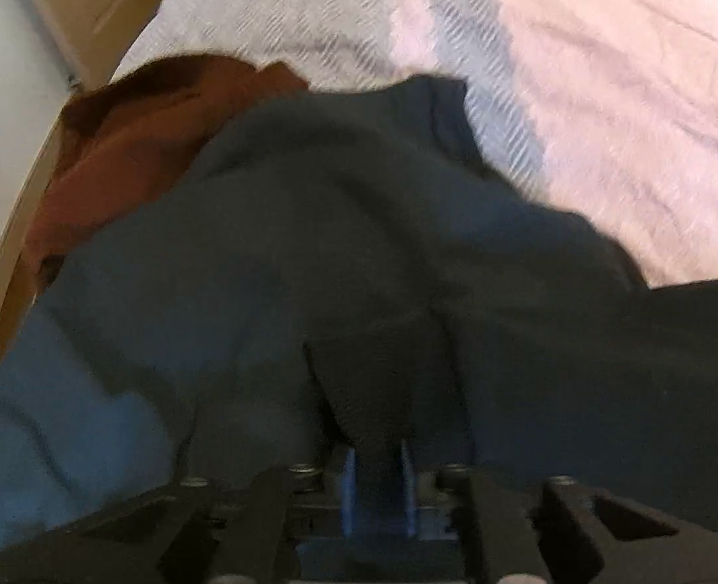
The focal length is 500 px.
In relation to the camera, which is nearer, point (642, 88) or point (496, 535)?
point (496, 535)

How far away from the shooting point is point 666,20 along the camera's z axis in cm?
40.7

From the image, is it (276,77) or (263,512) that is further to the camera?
(276,77)

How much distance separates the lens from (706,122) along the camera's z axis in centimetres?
34.0

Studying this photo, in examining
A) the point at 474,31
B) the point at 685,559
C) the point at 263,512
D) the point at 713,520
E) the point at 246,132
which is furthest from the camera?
the point at 474,31

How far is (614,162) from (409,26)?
204 mm

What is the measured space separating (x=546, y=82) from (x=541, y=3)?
0.413 feet

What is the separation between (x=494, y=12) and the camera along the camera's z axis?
0.395m

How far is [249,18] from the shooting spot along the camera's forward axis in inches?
16.19

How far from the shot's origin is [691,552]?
5.8 cm

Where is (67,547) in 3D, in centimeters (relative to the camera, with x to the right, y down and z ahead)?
(-4.8, 3.9, 6.4)

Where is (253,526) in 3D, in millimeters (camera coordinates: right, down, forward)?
(-19, 40, 79)

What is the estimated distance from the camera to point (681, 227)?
0.292 meters

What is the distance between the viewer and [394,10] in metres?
0.400

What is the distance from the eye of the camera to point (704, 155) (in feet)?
1.059

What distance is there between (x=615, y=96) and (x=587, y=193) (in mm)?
116

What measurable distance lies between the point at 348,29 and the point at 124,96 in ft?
0.626
